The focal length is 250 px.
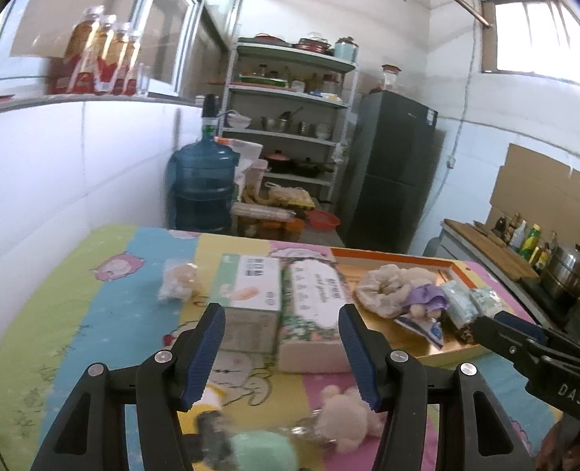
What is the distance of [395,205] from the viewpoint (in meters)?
1.990

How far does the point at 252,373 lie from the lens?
0.680 feet

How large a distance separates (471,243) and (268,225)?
0.966 meters

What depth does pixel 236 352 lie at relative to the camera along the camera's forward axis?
22.6 centimetres

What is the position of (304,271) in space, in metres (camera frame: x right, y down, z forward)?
(0.017, 0.042, 0.279)

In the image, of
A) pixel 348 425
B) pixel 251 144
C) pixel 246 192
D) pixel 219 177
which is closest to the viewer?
pixel 348 425

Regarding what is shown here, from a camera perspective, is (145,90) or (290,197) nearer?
(145,90)

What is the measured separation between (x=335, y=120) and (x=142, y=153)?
6.243ft

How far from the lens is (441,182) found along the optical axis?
1834 mm

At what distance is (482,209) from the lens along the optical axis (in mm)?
1381

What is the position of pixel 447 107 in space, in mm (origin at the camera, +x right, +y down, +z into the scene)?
(1435, -1175, 1664)

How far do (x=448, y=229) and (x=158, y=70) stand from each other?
157.4 cm

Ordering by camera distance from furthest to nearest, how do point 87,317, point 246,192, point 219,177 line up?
1. point 246,192
2. point 219,177
3. point 87,317

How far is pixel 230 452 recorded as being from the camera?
0.354 ft

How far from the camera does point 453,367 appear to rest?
231 mm

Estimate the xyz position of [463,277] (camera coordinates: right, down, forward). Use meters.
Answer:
(0.353, 0.081, 0.401)

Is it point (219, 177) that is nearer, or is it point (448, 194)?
point (219, 177)

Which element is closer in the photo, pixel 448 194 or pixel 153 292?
pixel 153 292

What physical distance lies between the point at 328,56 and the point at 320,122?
65.2cm

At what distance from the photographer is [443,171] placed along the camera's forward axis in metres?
1.799

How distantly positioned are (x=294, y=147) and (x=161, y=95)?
1512 millimetres

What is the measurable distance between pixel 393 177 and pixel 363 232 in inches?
21.43

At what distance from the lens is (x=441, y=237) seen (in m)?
1.279
